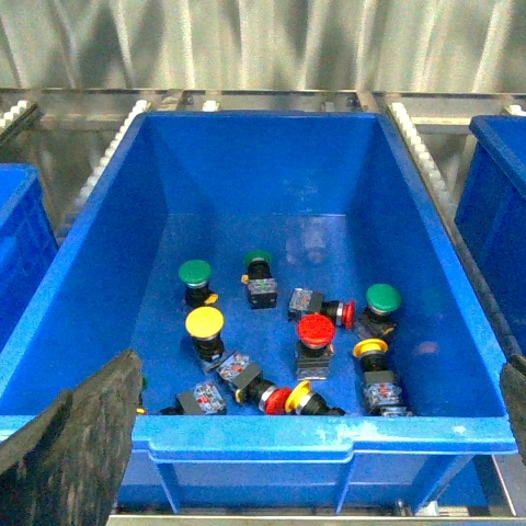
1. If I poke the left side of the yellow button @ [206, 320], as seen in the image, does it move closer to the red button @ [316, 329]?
Yes
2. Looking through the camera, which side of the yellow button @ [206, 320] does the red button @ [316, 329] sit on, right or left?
Right
